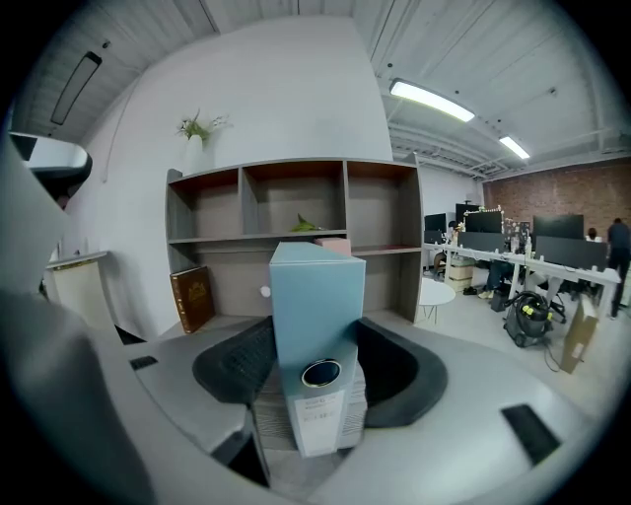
Which object has the greater depth, point (x=375, y=220) or point (x=418, y=192)?
point (x=375, y=220)
Need to know how much deeper point (x=367, y=295) is than point (x=245, y=183). Give it in centimetres. Leave out the unit.
16.3
how much deeper in the frame is point (x=415, y=136) than point (x=315, y=334)
Give it in centimetres. Leave out the unit.
196.7
Depth estimate for point (x=384, y=212), please. Give it in centimetres. Leave out the unit.
55.5
Please estimate how far point (x=245, y=183) lies from point (x=415, y=136). Give it in centimetres. Leave out the unit.
315.7
